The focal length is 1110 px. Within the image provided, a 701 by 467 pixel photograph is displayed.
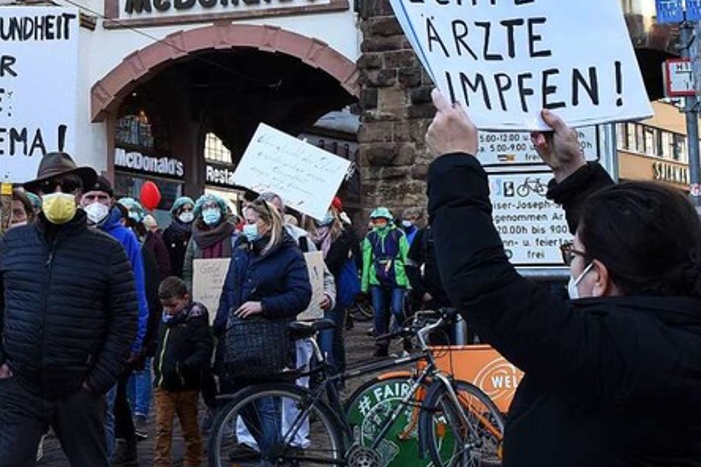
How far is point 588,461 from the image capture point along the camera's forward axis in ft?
7.08

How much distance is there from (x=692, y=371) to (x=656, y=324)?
0.37ft

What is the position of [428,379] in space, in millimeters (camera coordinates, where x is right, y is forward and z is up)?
(467, 6665, -874)

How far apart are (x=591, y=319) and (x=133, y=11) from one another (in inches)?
793

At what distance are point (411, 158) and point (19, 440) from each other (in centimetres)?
1407

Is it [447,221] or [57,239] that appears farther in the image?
[57,239]

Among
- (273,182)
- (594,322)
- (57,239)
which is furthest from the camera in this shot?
(273,182)

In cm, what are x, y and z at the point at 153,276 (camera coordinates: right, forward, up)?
(-159, 893, -35)

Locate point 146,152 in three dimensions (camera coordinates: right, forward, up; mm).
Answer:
(-4657, 25240, 1853)

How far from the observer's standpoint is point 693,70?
12.6 m

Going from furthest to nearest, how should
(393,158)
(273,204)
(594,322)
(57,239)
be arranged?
(393,158) > (273,204) > (57,239) > (594,322)

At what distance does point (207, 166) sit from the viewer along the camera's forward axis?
90.0ft

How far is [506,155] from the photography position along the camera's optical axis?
7704mm

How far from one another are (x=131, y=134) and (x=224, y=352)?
18.5 metres

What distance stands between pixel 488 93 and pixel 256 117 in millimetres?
23903

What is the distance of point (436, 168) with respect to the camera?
2324mm

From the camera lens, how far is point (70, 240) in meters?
5.00

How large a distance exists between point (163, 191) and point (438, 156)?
24196mm

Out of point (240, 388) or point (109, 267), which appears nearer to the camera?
point (109, 267)

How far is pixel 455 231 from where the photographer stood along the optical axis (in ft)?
7.35

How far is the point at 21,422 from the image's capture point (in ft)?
15.9

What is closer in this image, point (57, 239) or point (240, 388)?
point (57, 239)

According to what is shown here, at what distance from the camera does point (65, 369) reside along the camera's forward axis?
4869mm
